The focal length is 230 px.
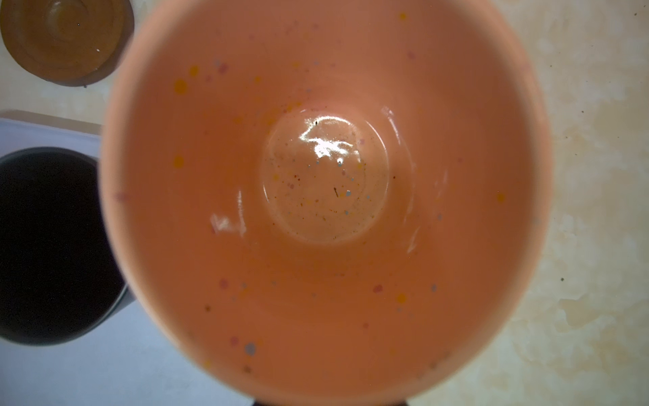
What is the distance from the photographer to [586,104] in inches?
8.77

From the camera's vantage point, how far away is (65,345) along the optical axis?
0.21m

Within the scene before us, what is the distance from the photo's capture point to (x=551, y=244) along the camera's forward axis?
0.721 feet

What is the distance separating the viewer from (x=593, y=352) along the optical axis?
0.22m

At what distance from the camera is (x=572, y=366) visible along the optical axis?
0.716ft

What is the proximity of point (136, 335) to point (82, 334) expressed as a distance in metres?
0.13

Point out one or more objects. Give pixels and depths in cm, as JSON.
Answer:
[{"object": "peach-orange cup", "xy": [326, 176], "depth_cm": 12.6}]

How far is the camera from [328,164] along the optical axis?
12.6 centimetres

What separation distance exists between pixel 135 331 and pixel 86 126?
184 millimetres

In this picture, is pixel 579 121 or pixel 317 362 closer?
pixel 317 362

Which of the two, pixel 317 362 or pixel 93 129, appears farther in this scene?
pixel 93 129

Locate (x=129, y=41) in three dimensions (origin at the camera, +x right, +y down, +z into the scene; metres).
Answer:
(-0.188, -0.135, 0.215)

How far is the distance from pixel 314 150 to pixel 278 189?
1.10 inches

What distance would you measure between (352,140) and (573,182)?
0.25 metres

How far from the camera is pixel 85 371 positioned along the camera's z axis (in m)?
0.21

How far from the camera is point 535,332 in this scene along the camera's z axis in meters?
0.22

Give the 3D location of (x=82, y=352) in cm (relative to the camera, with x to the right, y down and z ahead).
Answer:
(-22.2, 13.4, 20.6)
